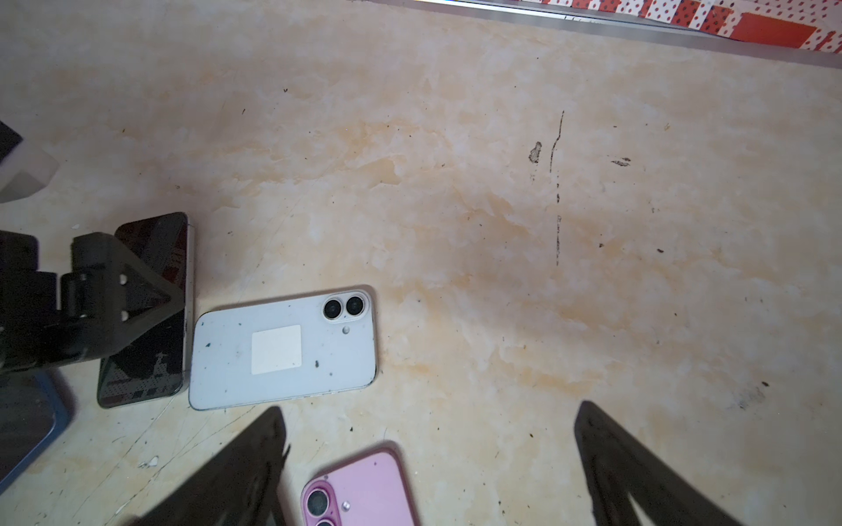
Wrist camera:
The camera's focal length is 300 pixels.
Operator: Would you be wrong to say the white phone is in neither the centre nor the right of the picture?
Robot: no
Operator: Turning the picture 90 degrees clockwise into portrait, which half would hold the white phone, the top or bottom?
Robot: top
